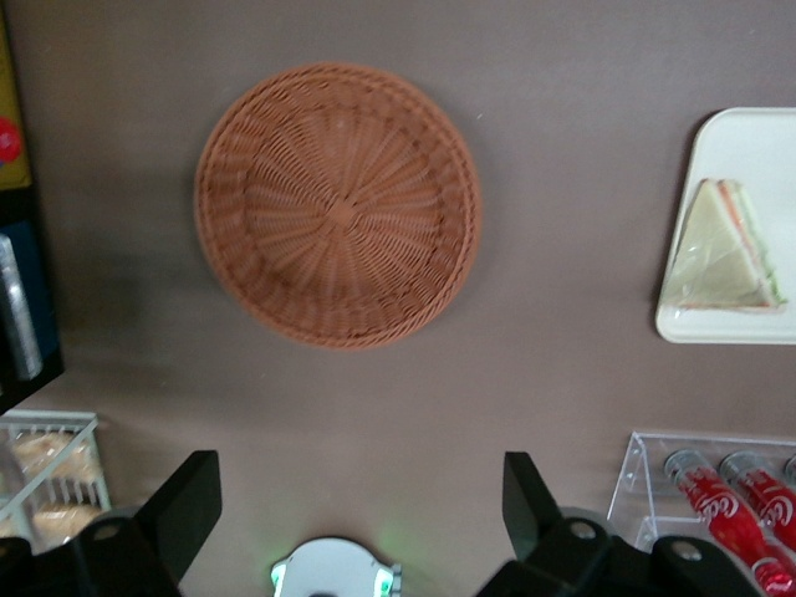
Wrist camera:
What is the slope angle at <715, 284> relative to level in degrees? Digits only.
90
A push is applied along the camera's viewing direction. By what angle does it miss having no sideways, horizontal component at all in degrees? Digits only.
21
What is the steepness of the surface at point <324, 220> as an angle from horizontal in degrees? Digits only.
0
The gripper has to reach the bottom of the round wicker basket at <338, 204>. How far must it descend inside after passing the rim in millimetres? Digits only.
47
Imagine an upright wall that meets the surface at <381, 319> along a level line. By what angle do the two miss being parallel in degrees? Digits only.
34
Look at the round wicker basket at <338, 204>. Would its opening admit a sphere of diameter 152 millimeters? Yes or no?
yes
